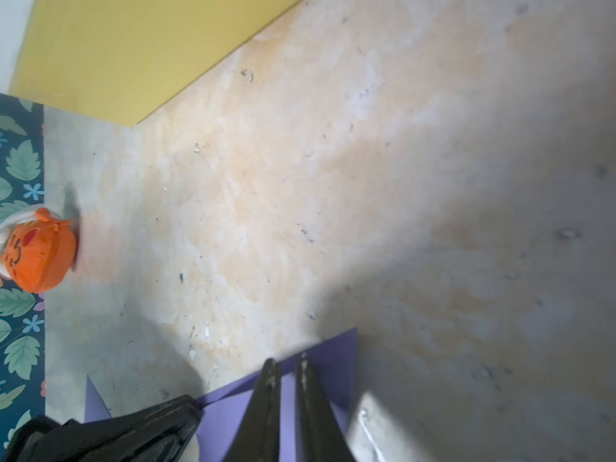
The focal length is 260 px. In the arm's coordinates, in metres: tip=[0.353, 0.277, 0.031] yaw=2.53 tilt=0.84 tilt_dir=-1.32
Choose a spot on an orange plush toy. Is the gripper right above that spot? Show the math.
Orange plush toy: at (30, 244)
Going straight down, the gripper lands at: (312, 354)
Offset right in the image ≈ -0.350 m
Offset up in the image ≈ 0.037 m
Image right, in the arm's axes = (cos(yaw), sin(yaw)) = (cos(2.53), sin(2.53)) = (-0.819, 0.574)
Image up, in the arm's axes = (-sin(yaw), cos(yaw)) = (-0.574, -0.819)
Move = offset right × image right + offset up × image up = -0.350 × (-0.819, 0.574) + 0.037 × (-0.574, -0.819) = (0.265, -0.231) m
Target = tip + move = (0.353, 0.277) + (0.265, -0.231) = (0.618, 0.046) m
Distance to move = √(0.265² + (-0.231)²) = 0.352 m
Lined up (within 0.02 m)? 0.352 ≥ 0.02, so no
